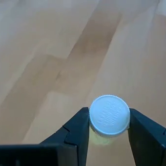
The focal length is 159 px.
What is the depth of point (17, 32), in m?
0.248
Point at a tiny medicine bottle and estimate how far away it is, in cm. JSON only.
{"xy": [109, 114], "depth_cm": 9.9}
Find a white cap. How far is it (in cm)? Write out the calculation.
Position in the image: (93, 122)
Edge pixels: (108, 94), (111, 136)
Apparent size = sqrt((111 - 108)**2 + (136 - 94)**2) = 42 px
True size ~ 2.7 cm
Depth = focal length * true size / apparent size = 159 * 2.7 / 42 = 10.2 cm
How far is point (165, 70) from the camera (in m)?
0.197
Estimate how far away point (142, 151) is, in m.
0.082
